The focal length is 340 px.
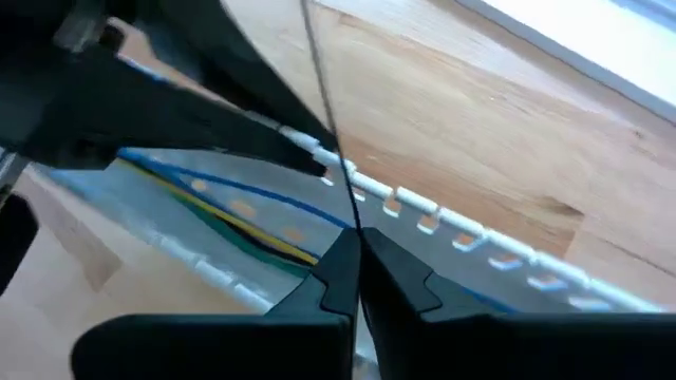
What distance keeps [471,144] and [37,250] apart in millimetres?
233

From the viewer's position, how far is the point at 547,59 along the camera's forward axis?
0.168 meters

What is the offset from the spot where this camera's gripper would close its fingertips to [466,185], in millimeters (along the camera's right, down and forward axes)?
(49, -21, 48)

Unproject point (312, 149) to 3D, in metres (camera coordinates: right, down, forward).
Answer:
(-0.008, -0.014, 0.112)

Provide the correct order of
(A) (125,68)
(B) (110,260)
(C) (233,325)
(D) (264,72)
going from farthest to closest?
(B) (110,260)
(D) (264,72)
(A) (125,68)
(C) (233,325)

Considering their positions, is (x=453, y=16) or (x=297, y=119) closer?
(x=297, y=119)

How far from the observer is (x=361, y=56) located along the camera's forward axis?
18.6 centimetres

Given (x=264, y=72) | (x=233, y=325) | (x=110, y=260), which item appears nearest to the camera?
(x=233, y=325)

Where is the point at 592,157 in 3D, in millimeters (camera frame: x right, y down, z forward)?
(115, -15, 153)

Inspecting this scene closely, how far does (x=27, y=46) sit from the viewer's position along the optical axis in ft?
0.230

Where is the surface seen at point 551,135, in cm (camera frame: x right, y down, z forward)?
(10.0, -2.6, 15.8)

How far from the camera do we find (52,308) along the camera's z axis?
17.2 cm

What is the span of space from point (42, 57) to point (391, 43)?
0.508 ft

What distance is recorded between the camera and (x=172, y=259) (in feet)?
0.555

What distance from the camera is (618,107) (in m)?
0.157

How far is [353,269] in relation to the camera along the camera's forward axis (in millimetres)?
76

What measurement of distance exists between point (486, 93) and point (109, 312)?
0.215 m

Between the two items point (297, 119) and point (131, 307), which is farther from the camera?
point (131, 307)

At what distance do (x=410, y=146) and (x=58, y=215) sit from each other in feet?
0.635

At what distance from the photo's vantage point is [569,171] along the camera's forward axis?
152 mm

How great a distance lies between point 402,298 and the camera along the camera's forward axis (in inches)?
2.55

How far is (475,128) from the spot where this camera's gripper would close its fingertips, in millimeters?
92

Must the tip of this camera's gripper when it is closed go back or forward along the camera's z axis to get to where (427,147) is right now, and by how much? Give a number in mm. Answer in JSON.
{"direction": "forward", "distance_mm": 56}

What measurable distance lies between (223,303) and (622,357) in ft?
0.501

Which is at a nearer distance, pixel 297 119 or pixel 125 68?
pixel 125 68

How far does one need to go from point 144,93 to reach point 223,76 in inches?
0.84

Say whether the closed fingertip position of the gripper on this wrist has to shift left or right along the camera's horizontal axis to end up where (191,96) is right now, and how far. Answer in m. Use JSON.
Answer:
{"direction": "left", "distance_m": 0.049}
